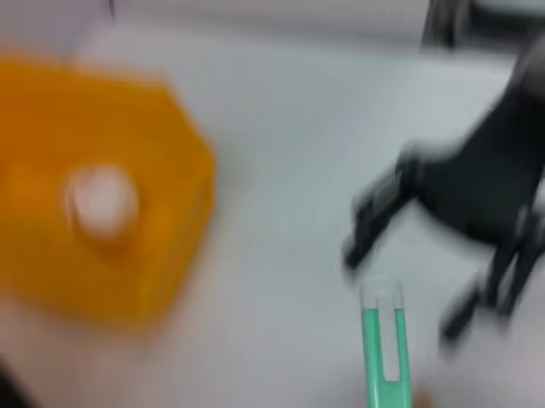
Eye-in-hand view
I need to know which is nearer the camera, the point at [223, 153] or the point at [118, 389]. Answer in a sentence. The point at [118, 389] is in front.
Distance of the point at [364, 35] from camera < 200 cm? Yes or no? yes
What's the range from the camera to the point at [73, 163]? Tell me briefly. 45.9 cm.
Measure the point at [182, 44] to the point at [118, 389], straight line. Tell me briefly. Somewhere around 43.3 cm.
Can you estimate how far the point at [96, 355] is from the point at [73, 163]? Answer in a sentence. The distance is about 17.0 cm.
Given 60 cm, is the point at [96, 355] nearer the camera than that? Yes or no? yes
